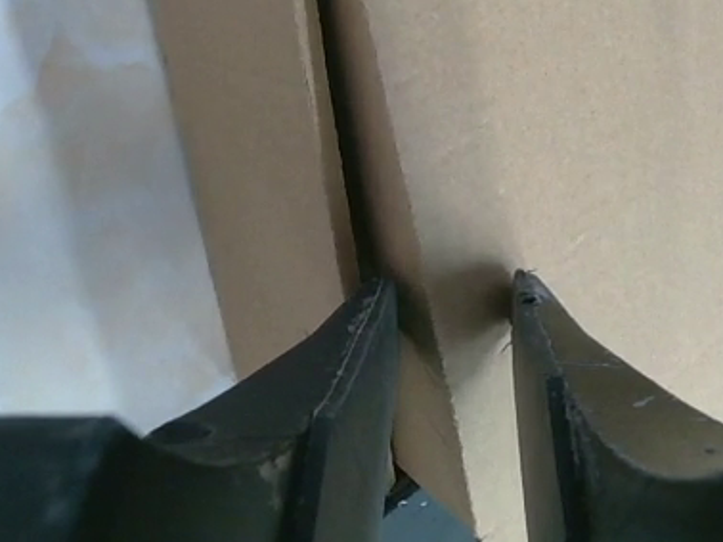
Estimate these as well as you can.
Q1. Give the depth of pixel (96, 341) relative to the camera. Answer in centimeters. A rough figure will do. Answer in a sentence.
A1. In camera coordinates, pixel (96, 341) has a depth of 19 centimeters.

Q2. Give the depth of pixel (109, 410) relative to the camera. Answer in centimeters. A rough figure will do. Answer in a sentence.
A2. In camera coordinates, pixel (109, 410) has a depth of 20 centimeters.

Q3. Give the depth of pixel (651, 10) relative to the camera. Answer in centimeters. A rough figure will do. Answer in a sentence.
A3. In camera coordinates, pixel (651, 10) has a depth of 17 centimeters.

